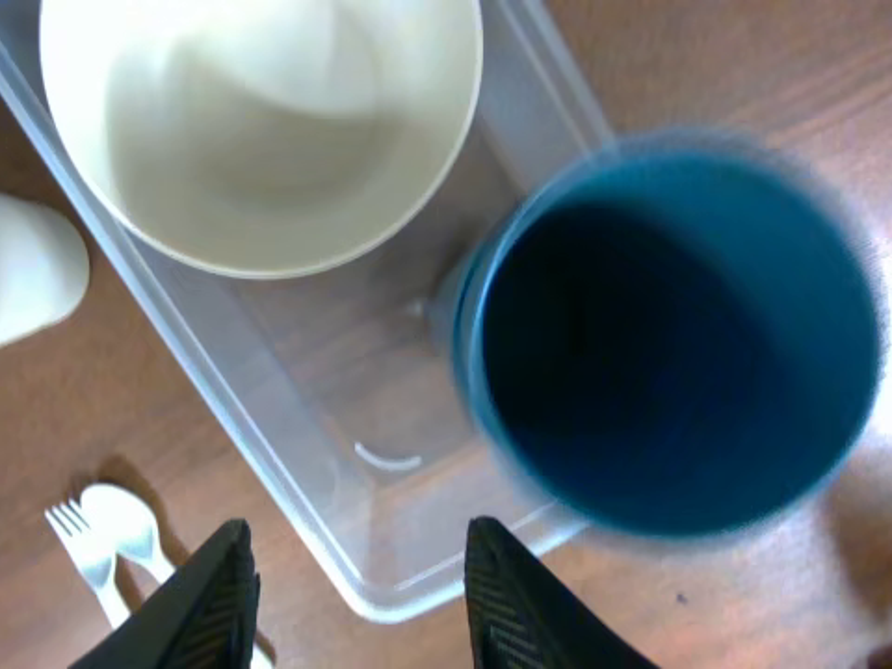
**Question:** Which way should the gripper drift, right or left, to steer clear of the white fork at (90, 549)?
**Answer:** Right

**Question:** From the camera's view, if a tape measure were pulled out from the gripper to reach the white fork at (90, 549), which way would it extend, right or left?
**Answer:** Left

